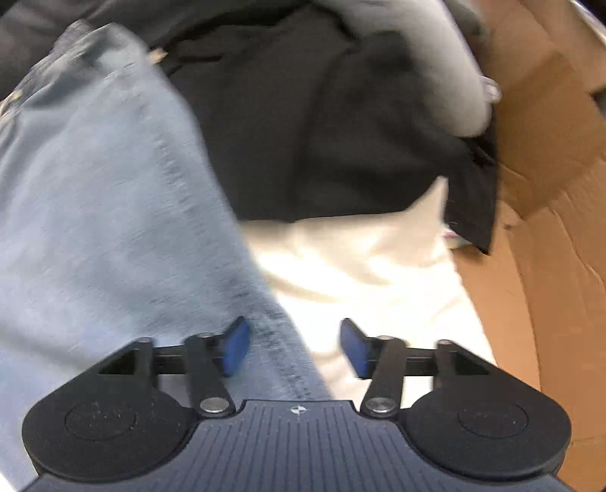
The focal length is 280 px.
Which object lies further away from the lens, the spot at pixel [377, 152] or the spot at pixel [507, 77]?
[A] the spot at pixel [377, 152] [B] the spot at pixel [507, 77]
B
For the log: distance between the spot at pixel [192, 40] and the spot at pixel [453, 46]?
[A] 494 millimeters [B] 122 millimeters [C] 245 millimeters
C
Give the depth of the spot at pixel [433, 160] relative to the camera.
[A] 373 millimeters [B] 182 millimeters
B
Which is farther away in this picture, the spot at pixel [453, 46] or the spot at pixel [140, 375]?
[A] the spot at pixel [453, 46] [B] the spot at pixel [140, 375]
A
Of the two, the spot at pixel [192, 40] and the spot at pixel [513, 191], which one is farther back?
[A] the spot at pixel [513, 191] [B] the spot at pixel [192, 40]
A
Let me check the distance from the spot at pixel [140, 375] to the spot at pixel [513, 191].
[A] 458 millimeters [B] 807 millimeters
A
